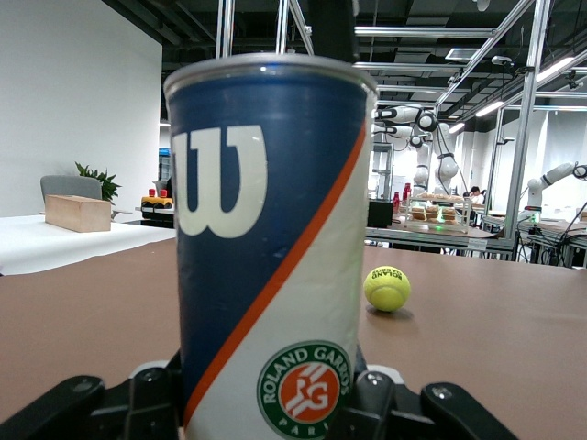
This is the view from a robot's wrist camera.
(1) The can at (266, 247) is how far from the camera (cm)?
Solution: Roughly 9.5 cm from the viewpoint.
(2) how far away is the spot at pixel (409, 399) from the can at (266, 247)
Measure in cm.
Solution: roughly 6.7 cm
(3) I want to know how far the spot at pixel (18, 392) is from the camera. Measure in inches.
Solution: Maybe 10.9 in.
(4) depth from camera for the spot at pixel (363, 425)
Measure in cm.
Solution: About 8.6 cm from the camera.
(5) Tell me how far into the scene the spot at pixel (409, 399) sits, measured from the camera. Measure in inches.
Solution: 4.4 in or so.
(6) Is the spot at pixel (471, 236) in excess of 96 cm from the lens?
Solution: yep
